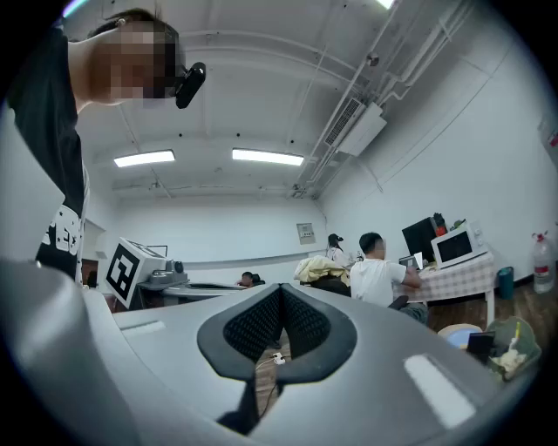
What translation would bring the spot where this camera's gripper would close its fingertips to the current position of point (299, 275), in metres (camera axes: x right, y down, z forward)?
(0.126, 0.296, 0.664)

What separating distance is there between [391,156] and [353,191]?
1076 mm

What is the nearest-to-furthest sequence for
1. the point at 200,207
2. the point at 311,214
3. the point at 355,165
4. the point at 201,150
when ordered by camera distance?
the point at 201,150 → the point at 355,165 → the point at 200,207 → the point at 311,214

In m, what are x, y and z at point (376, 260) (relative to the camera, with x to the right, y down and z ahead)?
(0.750, 0.326, 0.872)

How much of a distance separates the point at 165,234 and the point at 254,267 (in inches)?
88.11

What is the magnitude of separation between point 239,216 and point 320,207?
2.33 m

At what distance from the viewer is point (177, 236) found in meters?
2.55

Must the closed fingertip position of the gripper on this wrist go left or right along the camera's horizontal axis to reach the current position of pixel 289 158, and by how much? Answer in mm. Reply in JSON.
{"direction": "right", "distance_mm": 158}

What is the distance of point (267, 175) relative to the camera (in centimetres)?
318.0

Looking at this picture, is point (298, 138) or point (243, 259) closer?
point (298, 138)

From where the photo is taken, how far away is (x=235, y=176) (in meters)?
3.00

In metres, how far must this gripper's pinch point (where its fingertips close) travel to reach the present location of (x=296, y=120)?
2.53

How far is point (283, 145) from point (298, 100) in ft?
3.08

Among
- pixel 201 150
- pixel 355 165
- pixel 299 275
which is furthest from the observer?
pixel 355 165

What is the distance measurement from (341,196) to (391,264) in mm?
2547

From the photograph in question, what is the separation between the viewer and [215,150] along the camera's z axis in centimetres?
231.4

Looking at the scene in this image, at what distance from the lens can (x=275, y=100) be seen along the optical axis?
68.28 inches

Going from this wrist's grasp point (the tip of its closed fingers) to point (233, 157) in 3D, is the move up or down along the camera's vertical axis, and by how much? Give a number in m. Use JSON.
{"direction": "up", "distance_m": 1.058}

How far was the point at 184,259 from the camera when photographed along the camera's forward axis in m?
2.43

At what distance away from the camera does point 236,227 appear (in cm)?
298.7

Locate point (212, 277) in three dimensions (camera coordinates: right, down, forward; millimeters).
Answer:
(-1437, 1232, 2473)

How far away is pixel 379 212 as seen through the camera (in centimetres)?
211.5

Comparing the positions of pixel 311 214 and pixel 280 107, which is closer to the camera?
pixel 280 107

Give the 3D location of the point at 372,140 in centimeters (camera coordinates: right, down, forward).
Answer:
(180.3, -153.8, 203.0)

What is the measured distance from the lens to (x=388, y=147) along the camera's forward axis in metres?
1.76

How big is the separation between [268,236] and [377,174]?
8.724ft

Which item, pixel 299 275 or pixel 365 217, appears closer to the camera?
pixel 299 275
